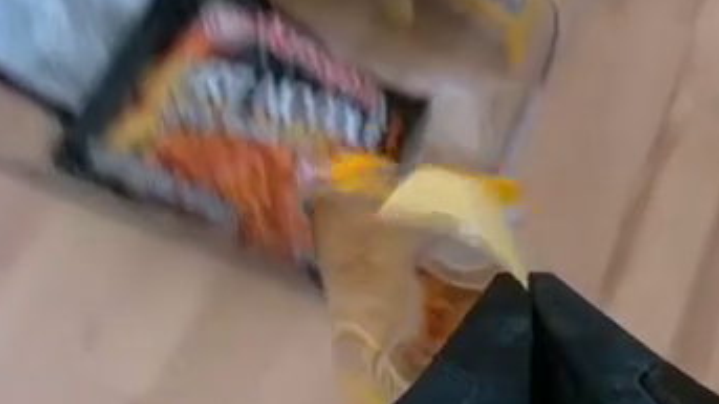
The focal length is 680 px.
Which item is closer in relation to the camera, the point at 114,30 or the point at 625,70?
the point at 114,30

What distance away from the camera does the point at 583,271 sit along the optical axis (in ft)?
1.17

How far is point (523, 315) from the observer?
0.280 ft

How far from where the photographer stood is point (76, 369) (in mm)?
355

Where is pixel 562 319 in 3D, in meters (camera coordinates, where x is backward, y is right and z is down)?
(-0.083, 0.026, 0.015)

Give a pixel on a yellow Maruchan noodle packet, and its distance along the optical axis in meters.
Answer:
[407, 260], 0.111 meters

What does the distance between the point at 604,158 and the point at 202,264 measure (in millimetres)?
230

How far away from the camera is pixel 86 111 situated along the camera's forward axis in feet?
1.03

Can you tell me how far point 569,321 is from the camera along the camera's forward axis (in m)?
0.08

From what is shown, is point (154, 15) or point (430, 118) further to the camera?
point (430, 118)

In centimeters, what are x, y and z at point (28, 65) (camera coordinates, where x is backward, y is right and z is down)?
(-29.9, -13.2, -5.6)

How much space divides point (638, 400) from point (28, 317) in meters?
0.36

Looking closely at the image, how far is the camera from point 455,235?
106mm

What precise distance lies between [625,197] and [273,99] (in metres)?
0.20

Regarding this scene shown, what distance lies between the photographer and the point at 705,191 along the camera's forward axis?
370 millimetres

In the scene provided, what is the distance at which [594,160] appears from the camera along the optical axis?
0.38 metres

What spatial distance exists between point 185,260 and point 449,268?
0.925ft

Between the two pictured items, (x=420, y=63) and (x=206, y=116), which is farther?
(x=420, y=63)
